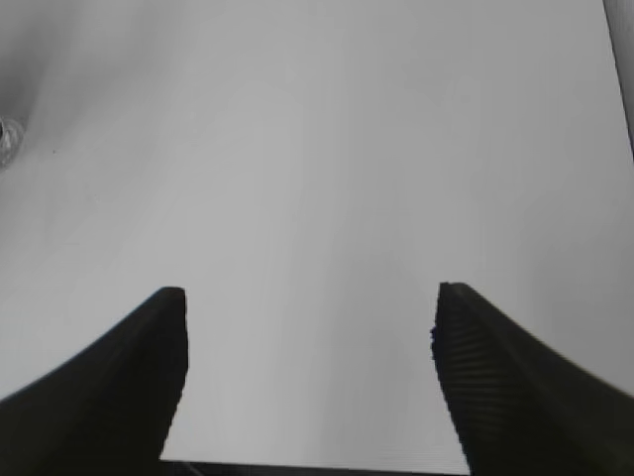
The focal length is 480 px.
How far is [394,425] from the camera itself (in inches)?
14.42

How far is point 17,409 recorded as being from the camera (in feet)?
0.231

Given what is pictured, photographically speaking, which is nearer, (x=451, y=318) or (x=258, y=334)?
(x=451, y=318)

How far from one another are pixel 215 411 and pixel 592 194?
14.32 inches

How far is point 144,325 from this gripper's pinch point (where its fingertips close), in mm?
42

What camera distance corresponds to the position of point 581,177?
0.436 meters

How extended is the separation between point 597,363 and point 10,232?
0.476m

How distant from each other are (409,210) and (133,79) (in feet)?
0.883

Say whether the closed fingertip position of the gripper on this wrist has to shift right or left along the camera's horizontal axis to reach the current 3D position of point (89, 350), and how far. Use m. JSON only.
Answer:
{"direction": "left", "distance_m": 0.040}

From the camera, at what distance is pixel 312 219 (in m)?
0.406

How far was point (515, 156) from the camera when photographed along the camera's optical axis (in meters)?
0.437

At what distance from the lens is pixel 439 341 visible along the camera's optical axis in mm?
119

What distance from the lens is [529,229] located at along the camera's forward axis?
1.371ft

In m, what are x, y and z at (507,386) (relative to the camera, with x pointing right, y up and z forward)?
(0.032, -0.028, 0.084)

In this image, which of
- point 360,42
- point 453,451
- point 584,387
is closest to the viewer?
point 584,387

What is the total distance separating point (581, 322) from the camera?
0.398 meters

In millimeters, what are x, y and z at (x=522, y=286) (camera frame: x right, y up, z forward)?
(167, -54, 403)

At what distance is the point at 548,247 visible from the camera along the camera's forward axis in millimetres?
414

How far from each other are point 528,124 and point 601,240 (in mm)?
120

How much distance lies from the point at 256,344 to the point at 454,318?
28.9cm

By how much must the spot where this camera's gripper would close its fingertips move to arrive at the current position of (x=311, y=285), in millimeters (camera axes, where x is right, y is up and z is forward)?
(-5, -27, 269)

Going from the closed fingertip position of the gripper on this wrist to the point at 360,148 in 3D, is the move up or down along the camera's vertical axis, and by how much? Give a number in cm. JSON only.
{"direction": "up", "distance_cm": 8.9}

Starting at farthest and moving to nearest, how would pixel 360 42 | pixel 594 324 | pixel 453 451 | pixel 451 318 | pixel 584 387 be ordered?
pixel 360 42
pixel 594 324
pixel 453 451
pixel 451 318
pixel 584 387

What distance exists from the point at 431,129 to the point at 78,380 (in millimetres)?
402

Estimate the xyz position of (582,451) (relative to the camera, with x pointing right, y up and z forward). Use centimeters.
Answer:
(3.3, -2.9, 6.1)

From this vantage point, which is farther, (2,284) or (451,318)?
(2,284)
